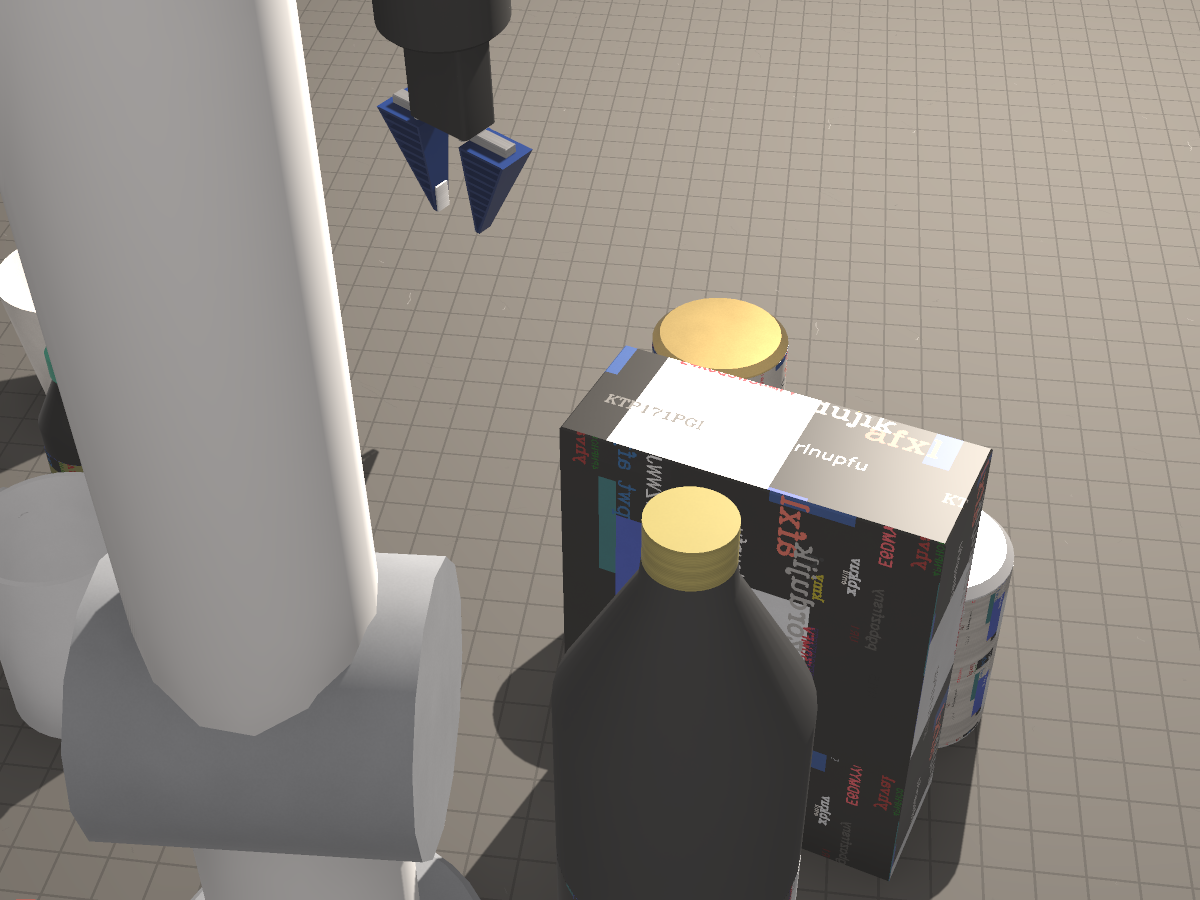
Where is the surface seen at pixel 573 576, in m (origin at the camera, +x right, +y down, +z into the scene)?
(-0.012, 0.056, 0.764)

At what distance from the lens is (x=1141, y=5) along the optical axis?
4.885ft

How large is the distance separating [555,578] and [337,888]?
33.7 centimetres

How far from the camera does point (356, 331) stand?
1.125 metres

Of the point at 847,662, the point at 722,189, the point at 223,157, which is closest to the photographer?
the point at 223,157

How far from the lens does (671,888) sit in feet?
1.859

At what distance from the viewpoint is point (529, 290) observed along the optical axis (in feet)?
3.807

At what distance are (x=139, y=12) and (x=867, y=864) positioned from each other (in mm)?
545

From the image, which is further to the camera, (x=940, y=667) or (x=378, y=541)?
(x=378, y=541)

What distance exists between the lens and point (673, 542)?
51.3 cm

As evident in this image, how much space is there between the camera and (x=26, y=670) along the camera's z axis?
832mm

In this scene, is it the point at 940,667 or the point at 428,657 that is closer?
the point at 428,657

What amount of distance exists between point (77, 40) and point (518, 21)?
1.115 m

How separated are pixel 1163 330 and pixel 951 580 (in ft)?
1.633

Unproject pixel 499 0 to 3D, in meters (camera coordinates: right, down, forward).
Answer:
(-0.052, -0.231, 0.885)

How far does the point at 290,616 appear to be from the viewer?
533mm

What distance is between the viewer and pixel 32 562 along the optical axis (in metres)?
0.874
